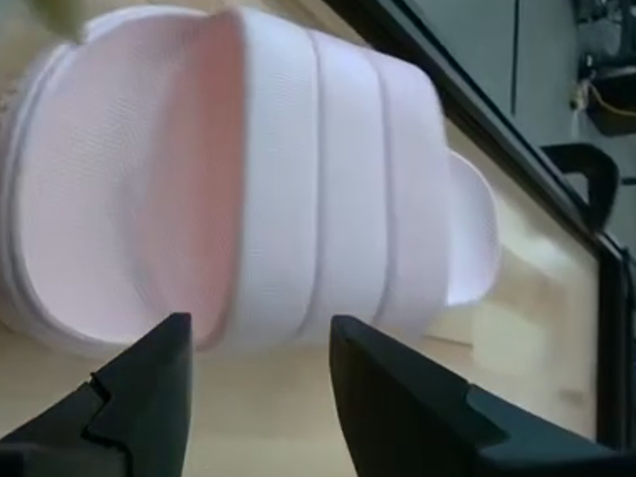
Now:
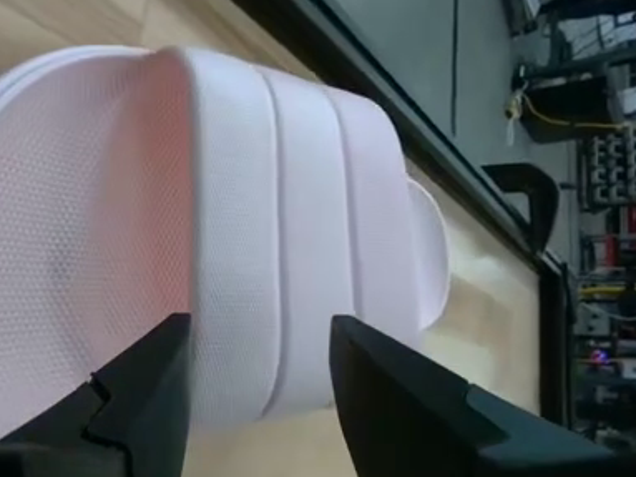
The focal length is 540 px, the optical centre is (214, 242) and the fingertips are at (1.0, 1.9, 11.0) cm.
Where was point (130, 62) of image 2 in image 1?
[190, 22]
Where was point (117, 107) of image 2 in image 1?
[177, 61]
